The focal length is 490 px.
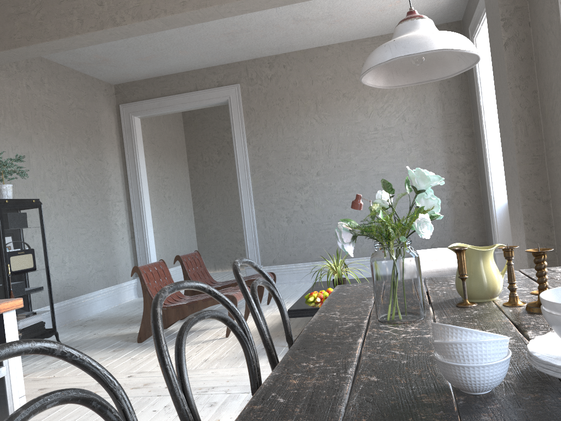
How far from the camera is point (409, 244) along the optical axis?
1.29 meters

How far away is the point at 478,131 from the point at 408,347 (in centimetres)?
559

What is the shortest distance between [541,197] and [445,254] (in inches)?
54.0

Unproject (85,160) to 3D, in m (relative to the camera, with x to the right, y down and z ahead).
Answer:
(-2.95, -0.68, 6.61)

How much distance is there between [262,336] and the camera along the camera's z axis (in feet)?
4.81

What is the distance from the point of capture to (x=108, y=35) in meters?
4.27

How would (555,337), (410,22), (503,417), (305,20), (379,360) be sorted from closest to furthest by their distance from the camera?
(503,417), (555,337), (379,360), (410,22), (305,20)

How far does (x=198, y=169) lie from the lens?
9.75m

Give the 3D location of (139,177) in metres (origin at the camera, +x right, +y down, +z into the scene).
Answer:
(-2.48, -0.51, 7.42)

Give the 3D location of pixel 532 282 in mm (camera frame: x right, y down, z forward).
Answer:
(769, 240, 1616)

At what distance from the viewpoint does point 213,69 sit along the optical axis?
282 inches

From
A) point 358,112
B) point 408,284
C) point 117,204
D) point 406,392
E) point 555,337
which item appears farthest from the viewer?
point 117,204

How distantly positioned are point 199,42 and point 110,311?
12.2 feet

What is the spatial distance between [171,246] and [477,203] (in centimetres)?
526

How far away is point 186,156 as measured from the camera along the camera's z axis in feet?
32.1

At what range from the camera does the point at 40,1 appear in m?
4.26

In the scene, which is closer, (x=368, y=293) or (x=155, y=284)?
(x=368, y=293)

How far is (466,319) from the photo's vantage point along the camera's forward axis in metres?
1.25

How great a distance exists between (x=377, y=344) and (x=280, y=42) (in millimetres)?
5949

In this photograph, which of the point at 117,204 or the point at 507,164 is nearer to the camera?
the point at 507,164

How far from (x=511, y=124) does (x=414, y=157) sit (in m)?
3.08

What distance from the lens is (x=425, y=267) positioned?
12.8ft

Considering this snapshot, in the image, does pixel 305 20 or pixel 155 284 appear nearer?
pixel 155 284
